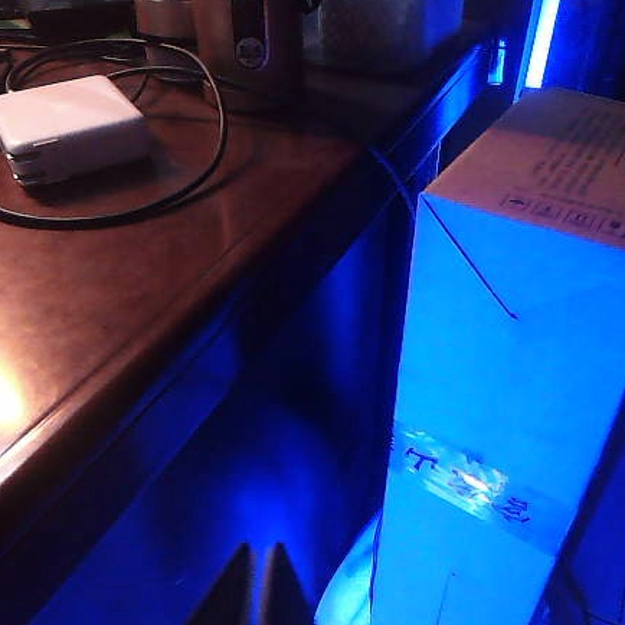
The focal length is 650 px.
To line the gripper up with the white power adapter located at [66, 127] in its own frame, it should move 14.5 cm left and 3.2 cm down.
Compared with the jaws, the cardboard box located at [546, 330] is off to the right.
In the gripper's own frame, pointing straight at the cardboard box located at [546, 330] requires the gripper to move down.
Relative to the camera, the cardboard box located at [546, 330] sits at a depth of 31.4 cm.
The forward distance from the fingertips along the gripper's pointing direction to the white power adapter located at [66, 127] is 30.9 cm.
